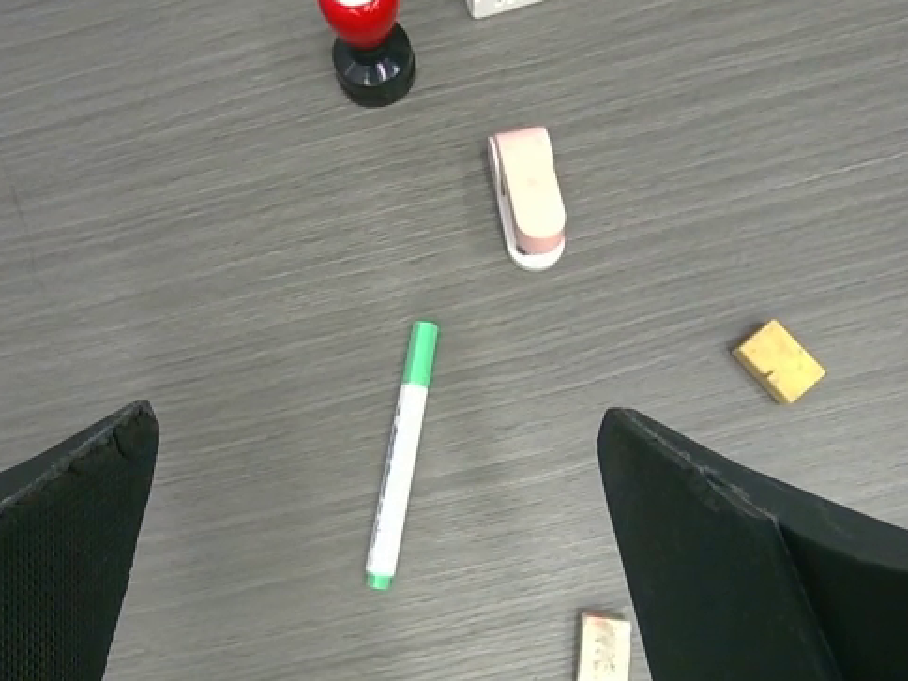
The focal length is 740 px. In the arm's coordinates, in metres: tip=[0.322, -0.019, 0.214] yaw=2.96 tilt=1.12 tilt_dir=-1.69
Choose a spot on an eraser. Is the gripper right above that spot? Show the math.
Eraser: at (606, 642)
Spot straight below the gripper: (441, 468)
Offset right in the image ≈ 0.068 m
Offset up in the image ≈ -0.074 m
Image right, in the arm's axes = (cos(yaw), sin(yaw)) = (cos(2.96), sin(2.96)) = (-0.984, 0.181)
Image up, in the arm's axes = (-sin(yaw), cos(yaw)) = (-0.181, -0.984)
Move = offset right × image right + offset up × image up = 0.068 × (-0.984, 0.181) + (-0.074) × (-0.181, -0.984) = (-0.054, 0.085) m
New position = tip + move = (0.322, -0.019) + (-0.054, 0.085) = (0.268, 0.066) m
Distance to move = √((-0.054)² + 0.085²) = 0.101 m
Lined up (within 0.02 m)? 0.101 ≥ 0.02, so no
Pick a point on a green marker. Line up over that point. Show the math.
Green marker: at (423, 344)
Spot straight below the gripper: (441, 468)
Offset right in the image ≈ -0.007 m
Offset up in the image ≈ 0.057 m
Image right, in the arm's axes = (cos(yaw), sin(yaw)) = (cos(2.96), sin(2.96)) = (-0.984, 0.181)
Image up, in the arm's axes = (-sin(yaw), cos(yaw)) = (-0.181, -0.984)
Move = offset right × image right + offset up × image up = -0.007 × (-0.984, 0.181) + 0.057 × (-0.181, -0.984) = (-0.003, -0.057) m
New position = tip + move = (0.322, -0.019) + (-0.003, -0.057) = (0.319, -0.076) m
Distance to move = √((-0.003)² + (-0.057)²) = 0.057 m
Lined up already (within 0.02 m)? 0.057 ≥ 0.02, so no
